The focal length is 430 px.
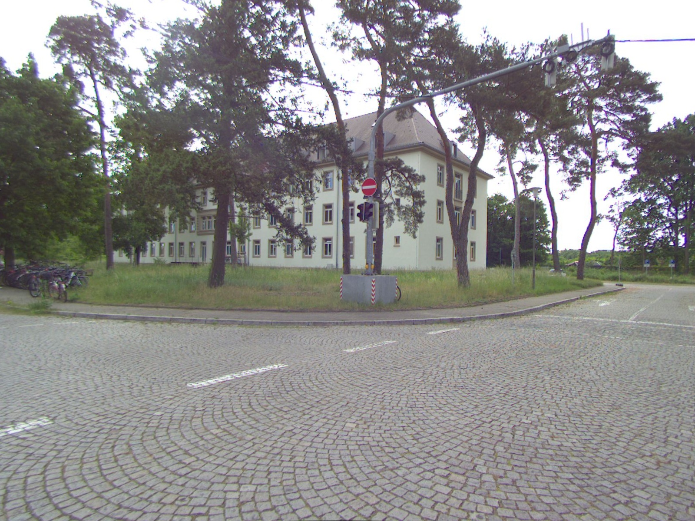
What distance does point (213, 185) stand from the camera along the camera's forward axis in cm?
1385

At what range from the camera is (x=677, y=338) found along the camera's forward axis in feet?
29.7

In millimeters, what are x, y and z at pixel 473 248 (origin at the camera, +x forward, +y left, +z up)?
(50098, -14668, 1396)

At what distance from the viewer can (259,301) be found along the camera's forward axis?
527 inches

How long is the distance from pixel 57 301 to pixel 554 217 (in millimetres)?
43284

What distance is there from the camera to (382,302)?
14052mm

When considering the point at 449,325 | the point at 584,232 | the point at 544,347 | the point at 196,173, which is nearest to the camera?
the point at 544,347

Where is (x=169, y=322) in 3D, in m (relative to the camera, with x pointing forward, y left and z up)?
(10.36, 4.36, -1.45)

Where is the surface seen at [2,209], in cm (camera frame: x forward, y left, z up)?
(2251, 1836, 263)

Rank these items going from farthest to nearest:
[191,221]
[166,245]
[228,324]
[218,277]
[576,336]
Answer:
[166,245] > [191,221] > [218,277] > [228,324] > [576,336]

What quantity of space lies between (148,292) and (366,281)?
7.27 meters

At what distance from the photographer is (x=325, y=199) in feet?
152

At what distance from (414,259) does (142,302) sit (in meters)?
29.2

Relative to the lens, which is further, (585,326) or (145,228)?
(145,228)

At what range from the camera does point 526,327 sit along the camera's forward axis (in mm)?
10158

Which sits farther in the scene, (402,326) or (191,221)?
(191,221)

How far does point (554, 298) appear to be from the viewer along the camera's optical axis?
18.9 meters

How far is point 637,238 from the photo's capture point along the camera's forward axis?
7742cm

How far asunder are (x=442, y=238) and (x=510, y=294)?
81.8 ft

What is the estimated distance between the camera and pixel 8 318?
33.8 feet

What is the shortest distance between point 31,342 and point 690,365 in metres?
10.6

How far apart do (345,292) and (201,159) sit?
6642mm

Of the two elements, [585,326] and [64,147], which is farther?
[64,147]
